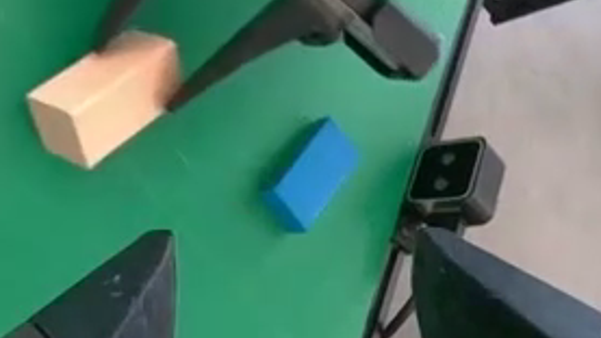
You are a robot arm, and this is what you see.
Give me the range from the camera to the surface at [374, 89]. I need it in cm. -> 43.1 centimetres
Give me the range from the camera to the surface at [480, 297]. I need it in cm. -> 8.6 centimetres
Give me the range from the camera to the surface at [389, 113]. I need it in cm. -> 43.6 centimetres
Give me the range from the camera to the surface at [83, 178]. I need it in cm. -> 29.8 centimetres
Give me the range from the camera to the surface at [289, 202]. I need it in cm. -> 35.0 centimetres
Give me the range from the camera to the surface at [320, 308]. I need it in cm. -> 37.6 centimetres
What's the z-distance of the surface at [389, 131] from the camera? I need it in cm. -> 43.4 centimetres
